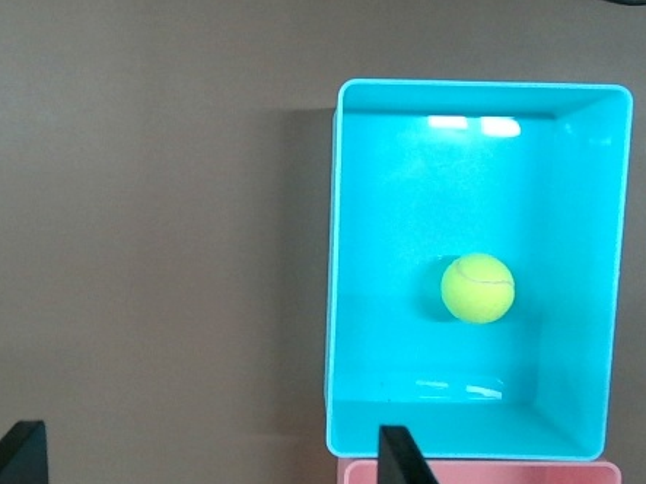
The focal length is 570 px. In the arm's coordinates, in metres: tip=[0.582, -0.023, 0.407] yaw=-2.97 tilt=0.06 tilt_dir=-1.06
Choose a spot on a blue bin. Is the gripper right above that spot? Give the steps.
Blue bin: at (359, 260)
Spot straight below the gripper: (248, 267)
Error right in the picture ≈ 0.113 m
Error up in the picture ≈ 0.006 m
Picture right, in the arm's axes = (cos(yaw), sin(yaw)) = (cos(-2.97), sin(-2.97)) = (-0.985, -0.171)
Picture up, in the arm's axes = (-sin(yaw), cos(yaw)) = (0.171, -0.985)
Move = error right · picture right + error up · picture up = 0.113 · (-0.985, -0.171) + 0.006 · (0.171, -0.985) = (-0.110, -0.025) m
Target = tip + move = (0.582, -0.023) + (-0.110, -0.025) = (0.472, -0.048) m
Distance to move = √((-0.110)² + (-0.025)²) = 0.113 m
Lined up (within 0.02 m)? 0.113 ≥ 0.02, so no
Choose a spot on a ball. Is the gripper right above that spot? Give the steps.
Ball: at (477, 287)
Spot straight below the gripper: (248, 267)
Error right in the picture ≈ 0.211 m
Error up in the picture ≈ -0.014 m
Picture right, in the arm's axes = (cos(yaw), sin(yaw)) = (cos(-2.97), sin(-2.97)) = (-0.985, -0.171)
Picture up, in the arm's axes = (-sin(yaw), cos(yaw)) = (0.171, -0.985)
Move = error right · picture right + error up · picture up = 0.211 · (-0.985, -0.171) + (-0.014) · (0.171, -0.985) = (-0.210, -0.022) m
Target = tip + move = (0.582, -0.023) + (-0.210, -0.022) = (0.372, -0.045) m
Distance to move = √((-0.210)² + (-0.022)²) = 0.211 m
Lined up (within 0.02 m)? 0.211 ≥ 0.02, so no
